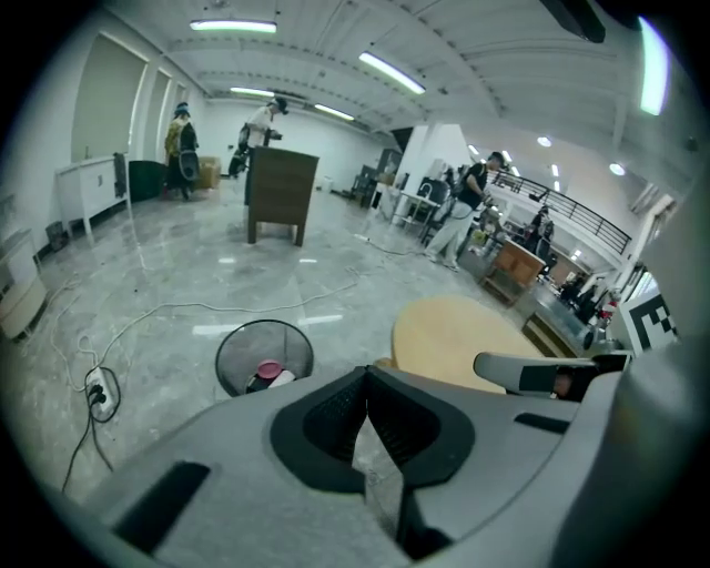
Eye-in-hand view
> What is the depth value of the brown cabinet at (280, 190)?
105.2 centimeters from the camera.
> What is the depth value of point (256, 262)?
103.1 centimeters from the camera.
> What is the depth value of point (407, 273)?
164.9 centimeters from the camera.
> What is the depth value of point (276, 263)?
109.5 centimeters from the camera.
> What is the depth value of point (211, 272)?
81.0 centimeters from the camera.
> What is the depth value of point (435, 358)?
25.5 centimeters from the camera.
